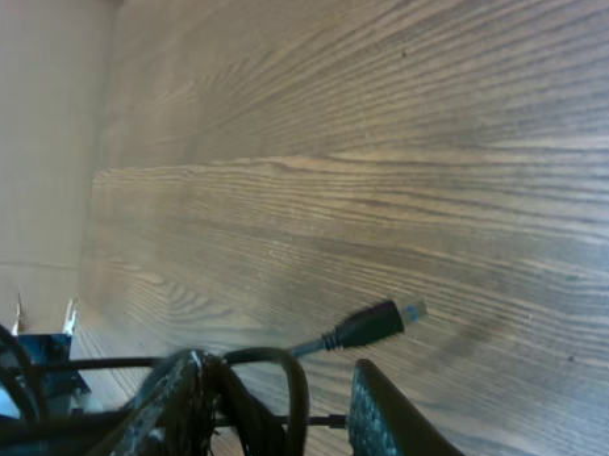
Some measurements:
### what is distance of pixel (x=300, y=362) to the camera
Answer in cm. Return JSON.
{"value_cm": 36.6}

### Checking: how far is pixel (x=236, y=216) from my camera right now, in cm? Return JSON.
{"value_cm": 47.0}

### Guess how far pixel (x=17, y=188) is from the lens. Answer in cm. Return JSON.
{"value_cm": 87.0}

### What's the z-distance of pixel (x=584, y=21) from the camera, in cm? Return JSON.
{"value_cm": 23.0}

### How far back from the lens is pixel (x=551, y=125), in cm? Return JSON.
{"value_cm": 23.7}

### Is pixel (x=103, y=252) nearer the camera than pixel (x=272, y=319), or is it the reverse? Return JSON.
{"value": "pixel (x=272, y=319)"}

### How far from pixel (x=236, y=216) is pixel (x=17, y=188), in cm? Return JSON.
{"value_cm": 66.6}

